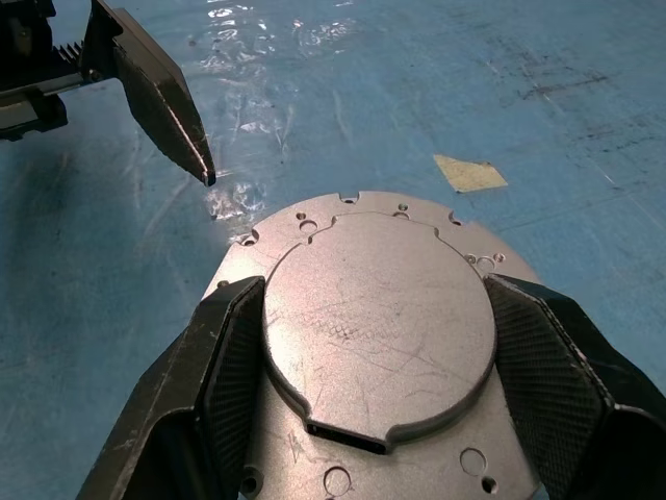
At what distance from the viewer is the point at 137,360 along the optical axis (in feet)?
0.454

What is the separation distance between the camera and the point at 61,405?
0.130 metres

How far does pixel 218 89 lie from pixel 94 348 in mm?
167

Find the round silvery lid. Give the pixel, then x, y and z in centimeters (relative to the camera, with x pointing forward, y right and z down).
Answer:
[374, 311], at (9.3, 1.0, 1.4)

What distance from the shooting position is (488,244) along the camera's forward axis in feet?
0.373

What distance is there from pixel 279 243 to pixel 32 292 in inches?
4.38

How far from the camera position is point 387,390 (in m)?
0.082

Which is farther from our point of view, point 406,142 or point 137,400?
point 406,142

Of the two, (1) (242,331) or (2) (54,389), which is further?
(2) (54,389)

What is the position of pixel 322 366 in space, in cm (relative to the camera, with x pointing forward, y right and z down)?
(8.5, -0.1, 2.4)

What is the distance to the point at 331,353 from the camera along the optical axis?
3.43 inches

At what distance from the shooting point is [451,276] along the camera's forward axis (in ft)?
0.326

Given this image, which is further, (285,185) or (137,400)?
(285,185)

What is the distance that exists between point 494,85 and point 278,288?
0.665 feet

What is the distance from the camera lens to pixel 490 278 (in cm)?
9.9

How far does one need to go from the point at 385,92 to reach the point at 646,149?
0.134 metres

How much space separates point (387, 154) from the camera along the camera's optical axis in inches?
7.93

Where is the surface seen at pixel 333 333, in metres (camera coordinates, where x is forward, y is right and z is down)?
(0.090, 0.001, 0.018)
